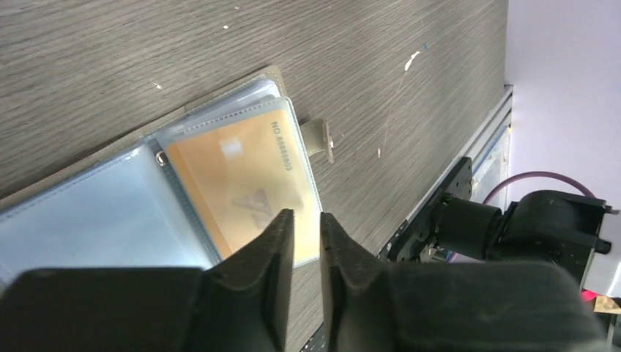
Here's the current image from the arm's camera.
* **the spot at pixel [385, 119] range from camera:** 270mm.
* **the spot at pixel [499, 48] to the spot at pixel [561, 216] dist:** 277mm.
* **distance from camera to the spot at pixel [472, 177]:** 453mm.
* **the spot at pixel [496, 130] depth:** 509mm.
